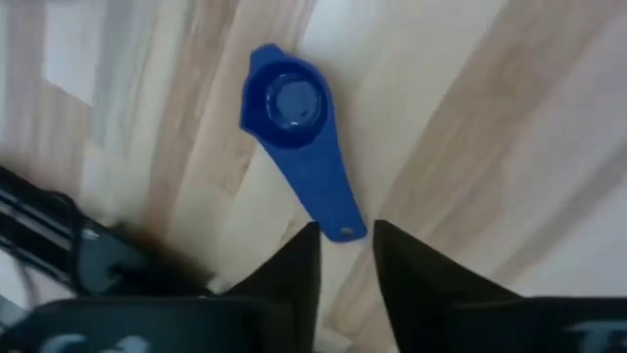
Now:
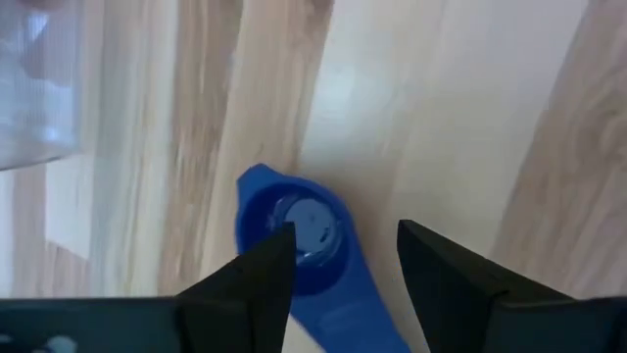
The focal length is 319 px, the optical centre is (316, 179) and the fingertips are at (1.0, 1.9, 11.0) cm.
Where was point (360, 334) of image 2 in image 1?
[317, 180]
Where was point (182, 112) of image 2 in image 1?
out of view
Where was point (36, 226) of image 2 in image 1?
[34, 65]
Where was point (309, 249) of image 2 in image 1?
[294, 119]
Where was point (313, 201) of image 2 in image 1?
[304, 82]
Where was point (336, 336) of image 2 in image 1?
[300, 180]
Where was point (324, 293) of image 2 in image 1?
[300, 149]
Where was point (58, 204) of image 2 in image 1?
[60, 49]
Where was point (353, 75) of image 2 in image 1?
out of view
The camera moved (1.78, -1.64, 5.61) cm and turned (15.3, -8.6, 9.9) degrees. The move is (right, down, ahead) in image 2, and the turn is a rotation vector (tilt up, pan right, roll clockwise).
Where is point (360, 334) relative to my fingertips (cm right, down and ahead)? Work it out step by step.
Same point in image 1: (317, 180)
Lens distortion: small
Corrected for the turn = (317, 180) rotated by (-15.3, 8.6, -9.9) degrees = (374, 263)
Parallax in y = 263 − 334 = -71 px
Pixels from centre = 263 − 179 = 84 px
Depth = (focal length × move down − pixels from centre × move ahead) / parallax = (319 × (-1.64) − 84 × 5.61) / (-71) = (-523.16 − 471.24) / (-71) = -994.4 / (-71) = 14.0 cm
Right of the camera = (x − centre x) × depth / focal length = (360 − 316) × 14.0 / 319 = 1.9 cm
Down from the camera = (y − centre y) × depth / focal length = (334 − 179) × 14.0 / 319 = 6.8 cm
Offset = (right, down, depth) − fingertips = (1.9, 6.8, 14.0) − (1.0, 1.9, 11.0) = (0.9, 4.9, 3.0) cm
Would the fingertips close on that exact spot? no
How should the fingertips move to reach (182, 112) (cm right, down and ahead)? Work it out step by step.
Same point in image 1: out of view, so can't triangulate
Estimated depth ≈ 16.8 cm
Right of the camera = (x − centre x) × depth / focal length = (182 − 316) × 16.8 / 319 = -7.1 cm
Down from the camera = (y − centre y) × depth / focal length = (112 − 179) × 16.8 / 319 = -3.5 cm
Offset = (right, down, depth) − fingertips = (-7.1, -3.5, 16.8) − (1.0, 1.9, 11.0) = (-8.1, -5.4, 5.8) cm
Would the fingertips close on that exact spot? no
